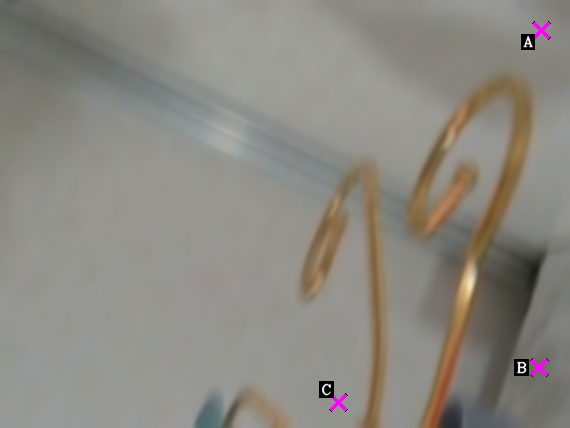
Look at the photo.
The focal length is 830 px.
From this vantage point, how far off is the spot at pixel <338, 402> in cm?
approximately 83.8 cm

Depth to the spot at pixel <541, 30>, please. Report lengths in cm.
approximately 50.8 cm

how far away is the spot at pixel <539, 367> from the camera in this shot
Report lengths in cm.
approximately 75.9 cm

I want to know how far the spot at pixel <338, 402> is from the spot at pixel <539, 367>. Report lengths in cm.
approximately 20.8 cm

